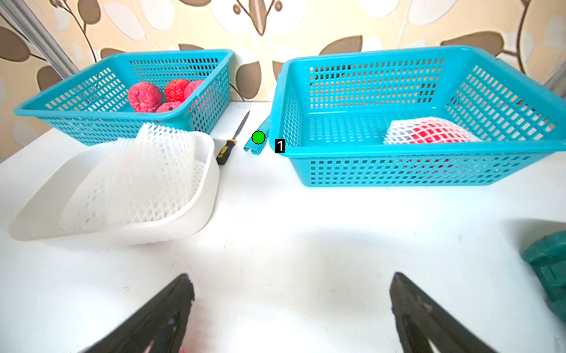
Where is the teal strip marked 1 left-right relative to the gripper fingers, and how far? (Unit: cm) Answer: left: 6
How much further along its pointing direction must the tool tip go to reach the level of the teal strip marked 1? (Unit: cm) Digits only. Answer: 32
